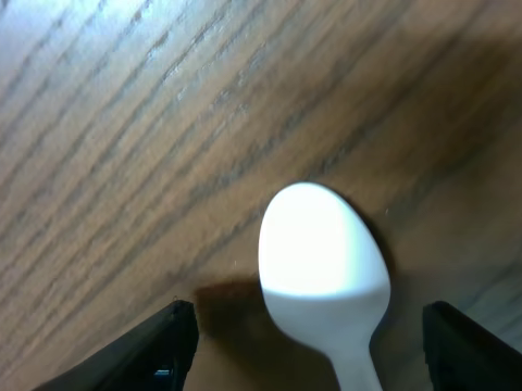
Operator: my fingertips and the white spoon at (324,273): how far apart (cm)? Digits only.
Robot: 1.5
